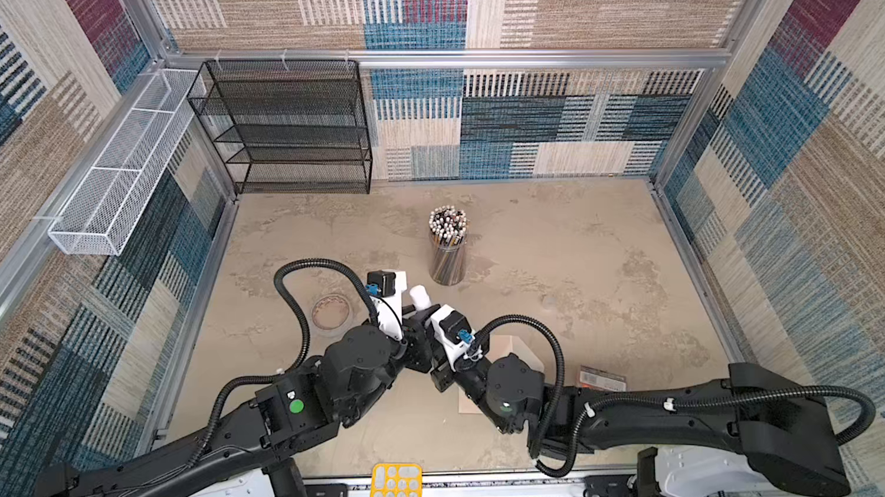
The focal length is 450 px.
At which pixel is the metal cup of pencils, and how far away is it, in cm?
(447, 224), 89.2 cm
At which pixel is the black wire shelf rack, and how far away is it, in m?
(277, 127), 1.115 m
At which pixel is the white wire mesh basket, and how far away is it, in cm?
(97, 218), 71.3 cm
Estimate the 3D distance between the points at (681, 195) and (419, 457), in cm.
91.8
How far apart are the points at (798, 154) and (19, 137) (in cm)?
124.1
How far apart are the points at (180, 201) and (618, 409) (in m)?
0.98
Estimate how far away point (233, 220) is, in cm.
116.8
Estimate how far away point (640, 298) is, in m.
1.00
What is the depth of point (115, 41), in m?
0.82
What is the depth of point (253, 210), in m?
1.19
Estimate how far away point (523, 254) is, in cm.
107.9
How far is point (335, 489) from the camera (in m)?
0.77
